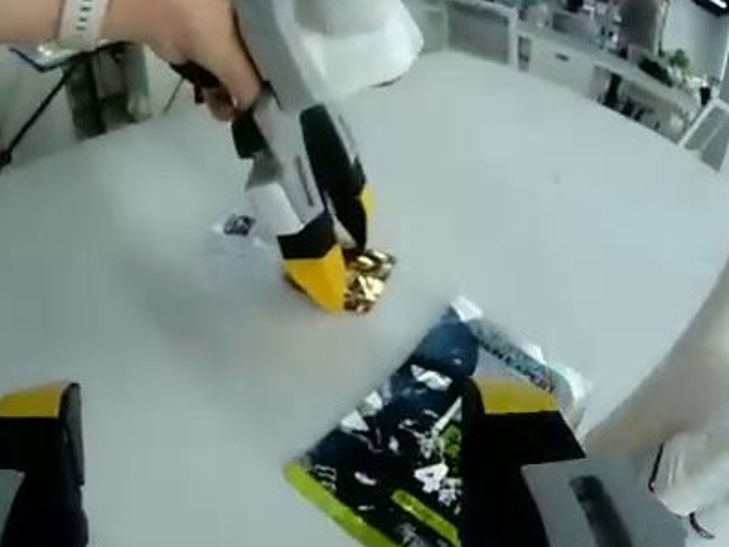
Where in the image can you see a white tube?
[728,323]

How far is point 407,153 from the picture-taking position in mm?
423

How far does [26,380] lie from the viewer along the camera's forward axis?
163mm

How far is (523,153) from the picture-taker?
0.470 m

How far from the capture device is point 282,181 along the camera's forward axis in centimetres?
18.2

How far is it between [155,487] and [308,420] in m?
0.085

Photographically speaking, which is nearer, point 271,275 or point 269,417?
point 269,417

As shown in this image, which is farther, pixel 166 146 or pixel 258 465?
pixel 166 146

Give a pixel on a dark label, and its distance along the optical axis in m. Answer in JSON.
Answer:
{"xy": [236, 229], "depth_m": 0.293}

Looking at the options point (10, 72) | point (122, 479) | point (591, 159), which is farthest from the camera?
point (10, 72)

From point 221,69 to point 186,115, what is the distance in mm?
356

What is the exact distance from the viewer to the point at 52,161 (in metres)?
0.337

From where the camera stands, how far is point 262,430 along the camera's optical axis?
18.4 cm

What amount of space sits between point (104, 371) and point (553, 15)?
4094 mm

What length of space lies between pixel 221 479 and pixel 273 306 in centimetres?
11.6

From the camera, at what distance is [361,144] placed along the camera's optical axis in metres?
0.428

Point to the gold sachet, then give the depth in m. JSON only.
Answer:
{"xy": [372, 279], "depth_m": 0.268}

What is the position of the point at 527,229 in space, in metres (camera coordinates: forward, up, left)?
(0.345, 0.036, -0.155)

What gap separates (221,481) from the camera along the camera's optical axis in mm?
160

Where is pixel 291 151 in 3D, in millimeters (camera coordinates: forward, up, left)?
(184, 60, 35)
